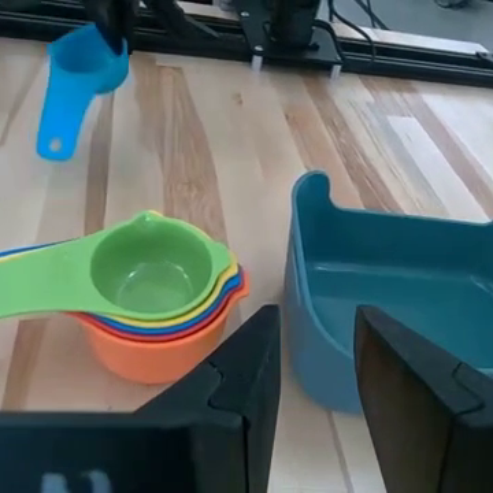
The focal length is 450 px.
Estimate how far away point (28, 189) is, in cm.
33.2
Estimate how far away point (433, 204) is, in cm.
42.8
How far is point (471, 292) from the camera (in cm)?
34.9
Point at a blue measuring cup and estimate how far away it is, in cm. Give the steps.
Position in the image: (86, 69)
Edges: (38, 132), (103, 39)
Span in the image = √((103 − 38)² + (132 − 39)²) = 113 px
Real span ≈ 9.2 cm
Distance from the camera = focal length × real span / span in the image = 450 × 9.2 / 113 = 36.6 cm
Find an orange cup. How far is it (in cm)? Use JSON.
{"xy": [144, 362], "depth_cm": 21.9}
